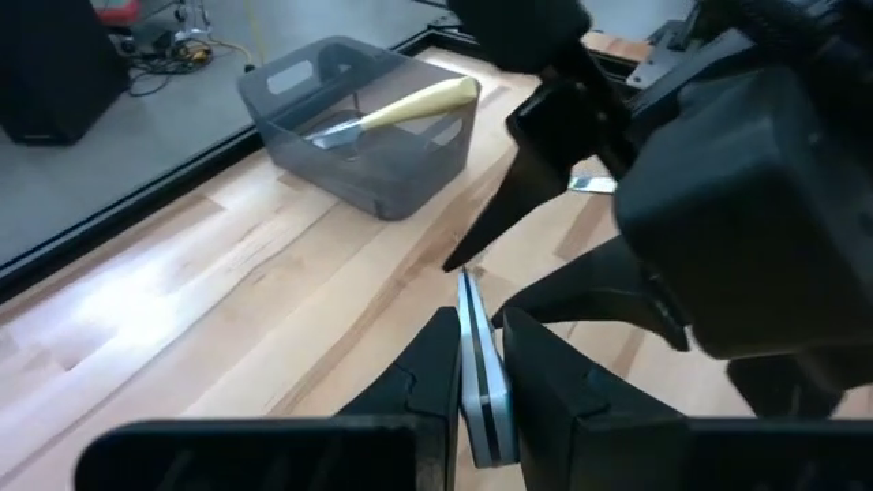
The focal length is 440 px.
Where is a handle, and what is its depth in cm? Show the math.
Location: (453, 93)
Opposite edges: (360, 124), (478, 85)
Apparent size = √((478 - 360)² + (124 - 85)²) = 124 px
True size ≈ 11.1 cm
Depth = focal length × true size / apparent size = 440 × 11.1 / 124 = 39.4 cm
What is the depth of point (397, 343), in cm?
30.6
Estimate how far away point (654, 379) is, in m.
0.286
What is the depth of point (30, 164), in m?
1.866
